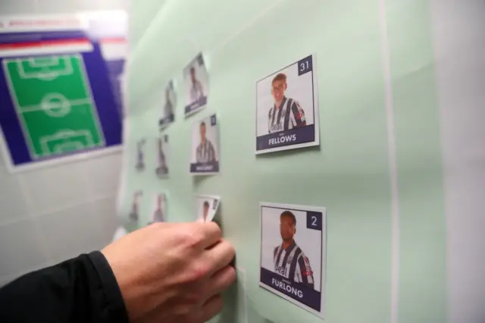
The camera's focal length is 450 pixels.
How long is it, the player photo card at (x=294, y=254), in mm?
90
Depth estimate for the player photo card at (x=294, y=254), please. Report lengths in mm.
383
